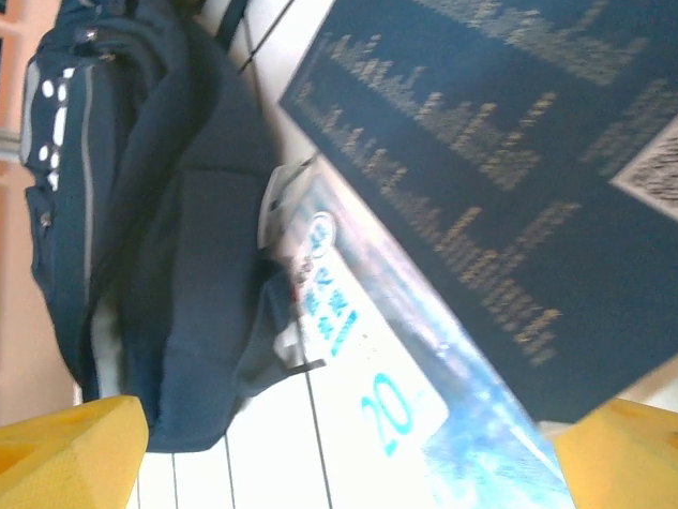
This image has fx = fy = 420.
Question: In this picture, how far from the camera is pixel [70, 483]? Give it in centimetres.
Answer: 6.9 centimetres

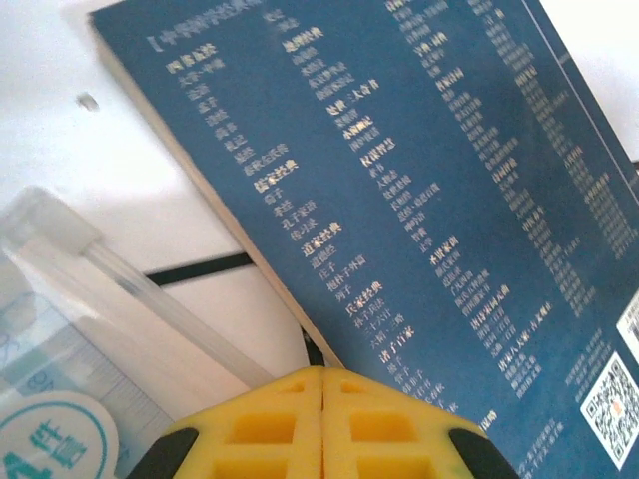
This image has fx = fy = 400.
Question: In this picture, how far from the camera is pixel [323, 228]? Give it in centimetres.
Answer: 8.7 centimetres

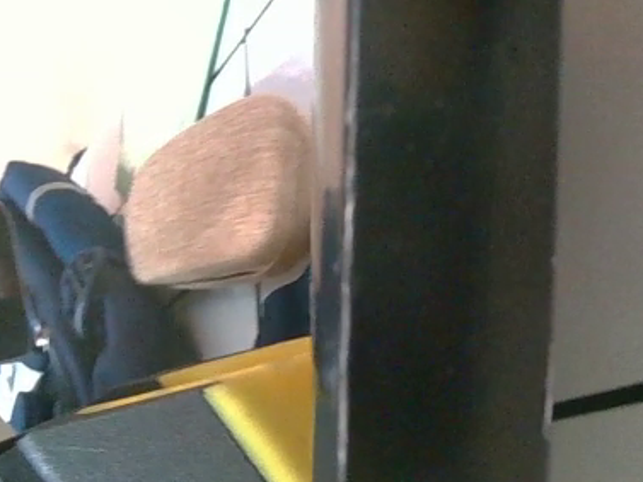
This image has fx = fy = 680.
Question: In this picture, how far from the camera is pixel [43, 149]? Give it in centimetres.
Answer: 66.0 centimetres

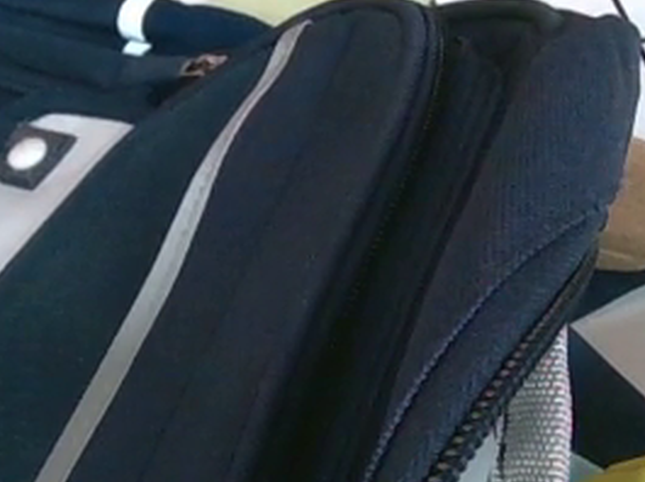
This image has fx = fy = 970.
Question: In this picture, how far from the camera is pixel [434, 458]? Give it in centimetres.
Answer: 8.9 centimetres

